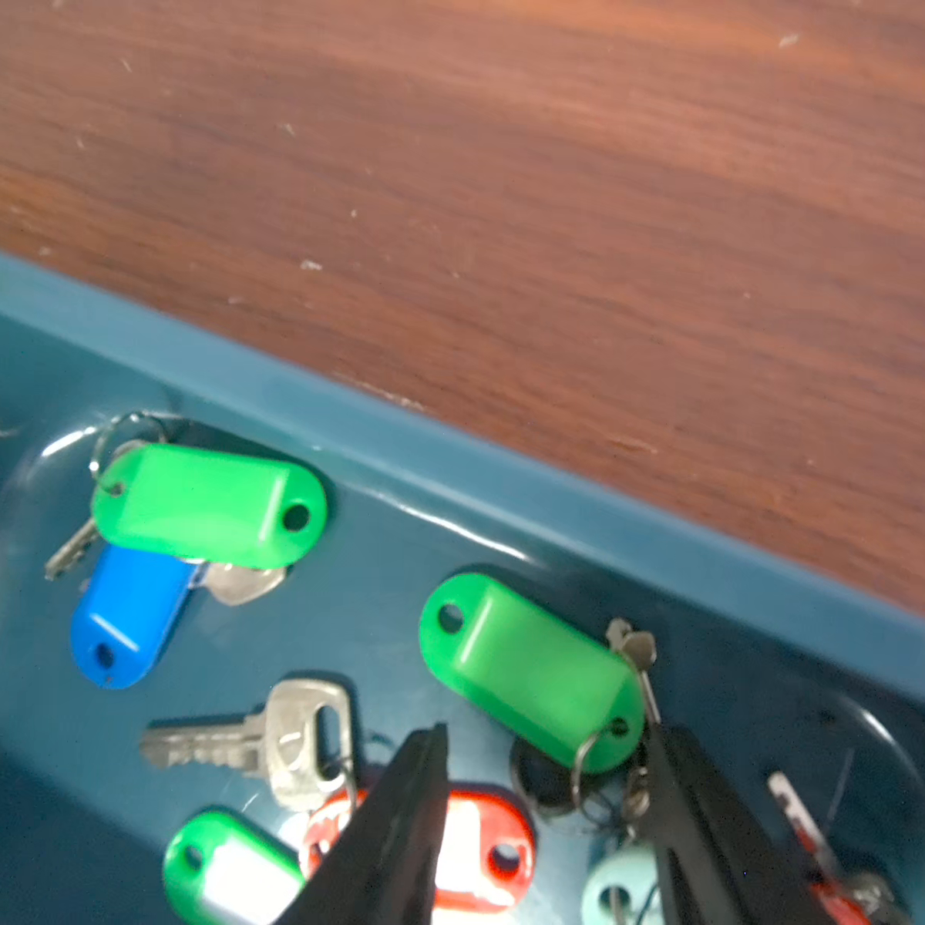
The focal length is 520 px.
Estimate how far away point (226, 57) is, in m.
0.136
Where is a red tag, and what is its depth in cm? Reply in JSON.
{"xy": [484, 865], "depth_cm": 10.8}
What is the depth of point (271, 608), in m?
0.122
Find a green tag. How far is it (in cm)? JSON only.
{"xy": [233, 878], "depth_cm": 11.6}
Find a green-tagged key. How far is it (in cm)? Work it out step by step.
Pixel: (499, 650)
Edges: (499, 720), (565, 624)
Apparent span = √((565 - 499)² + (720 - 624)²) = 116 px
True span ≈ 2.3 cm
Depth = focal length · true span / apparent span = 520 · 2.3 / 116 = 10.3 cm
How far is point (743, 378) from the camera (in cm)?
11.2
